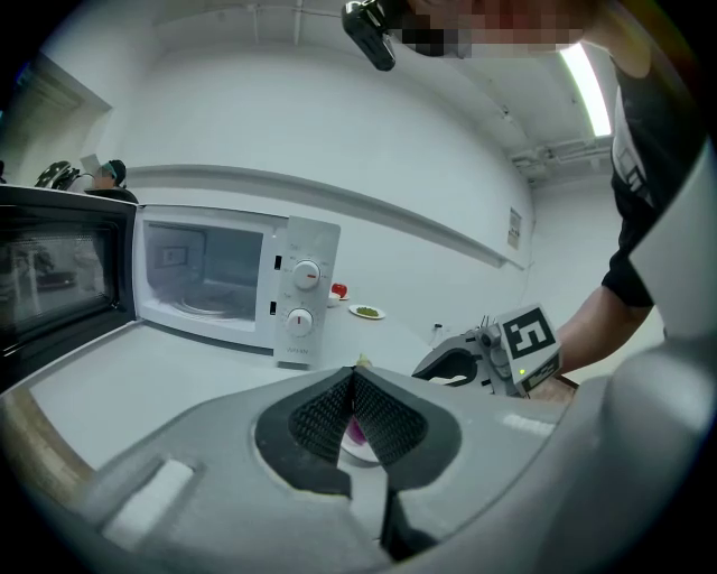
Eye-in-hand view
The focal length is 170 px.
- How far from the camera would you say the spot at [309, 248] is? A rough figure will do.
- Approx. 242 mm
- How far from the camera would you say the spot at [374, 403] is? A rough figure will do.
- Approx. 76 mm
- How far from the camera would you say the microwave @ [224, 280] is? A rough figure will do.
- Approx. 483 mm
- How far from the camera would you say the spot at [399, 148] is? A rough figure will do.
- Approx. 1228 mm
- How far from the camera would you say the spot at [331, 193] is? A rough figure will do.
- Approx. 1270 mm
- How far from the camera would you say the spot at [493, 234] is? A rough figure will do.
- Approx. 1753 mm
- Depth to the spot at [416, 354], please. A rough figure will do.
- Approx. 417 mm
